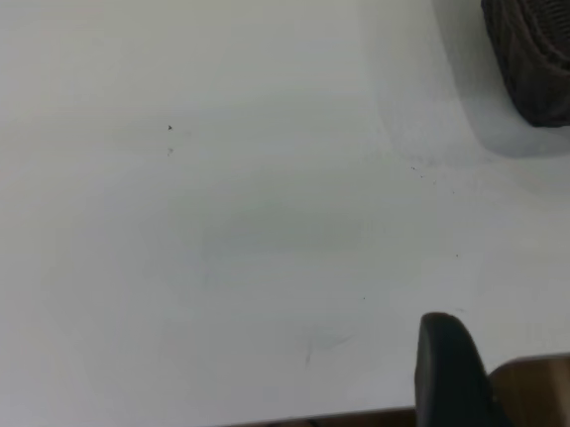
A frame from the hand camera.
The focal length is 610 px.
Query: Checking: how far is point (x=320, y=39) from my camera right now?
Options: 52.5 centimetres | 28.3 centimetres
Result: 52.5 centimetres
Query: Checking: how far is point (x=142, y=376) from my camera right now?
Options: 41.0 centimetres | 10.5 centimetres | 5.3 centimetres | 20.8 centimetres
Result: 41.0 centimetres
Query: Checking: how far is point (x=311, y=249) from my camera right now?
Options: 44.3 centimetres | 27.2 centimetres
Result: 44.3 centimetres
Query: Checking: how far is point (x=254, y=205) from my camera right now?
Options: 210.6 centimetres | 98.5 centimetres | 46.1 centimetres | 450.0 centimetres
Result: 46.1 centimetres
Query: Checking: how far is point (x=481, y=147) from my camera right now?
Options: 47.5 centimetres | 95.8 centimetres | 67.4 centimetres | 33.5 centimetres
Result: 47.5 centimetres
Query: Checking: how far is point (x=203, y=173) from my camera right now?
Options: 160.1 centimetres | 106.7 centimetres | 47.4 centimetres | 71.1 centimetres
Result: 47.4 centimetres
